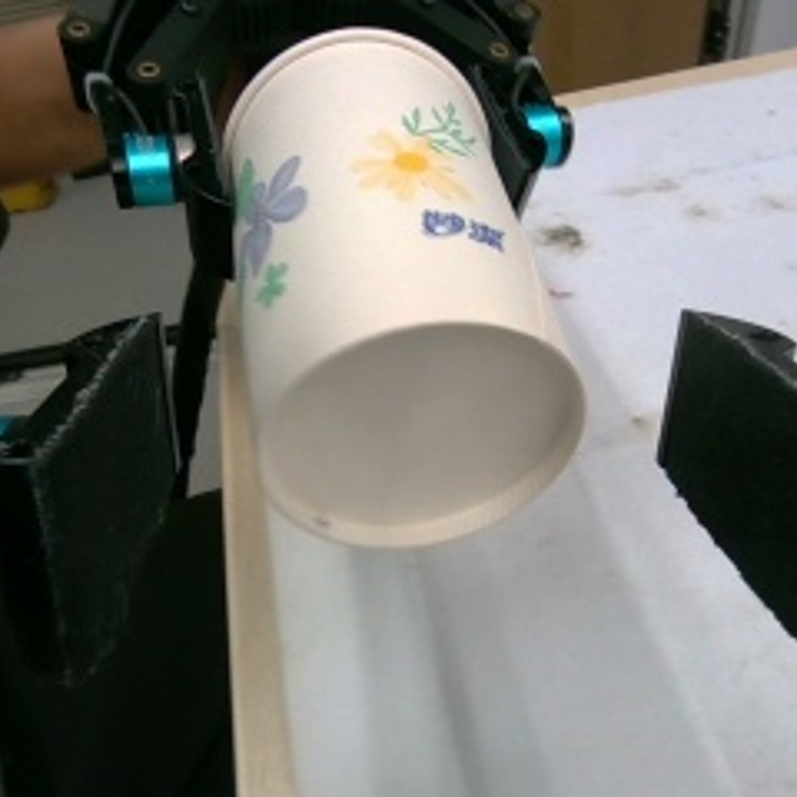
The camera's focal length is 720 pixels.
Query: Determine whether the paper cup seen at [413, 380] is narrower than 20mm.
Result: Nope
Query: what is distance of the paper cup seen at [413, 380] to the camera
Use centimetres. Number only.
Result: 10.7
